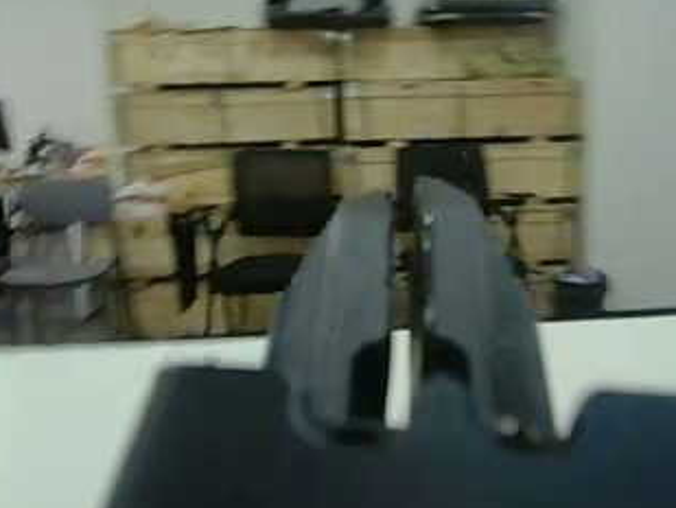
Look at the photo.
Point (x=650, y=211) appears at a camera distance of 2.5 m.
Point (x=250, y=125) has a depth from the camera of 2.7 m.
The 3D distance between point (x=141, y=180) and point (x=331, y=106) comes to 0.9 m.
In this photo, of point (x=635, y=340) and point (x=202, y=36), the one closer to the camera is point (x=635, y=340).
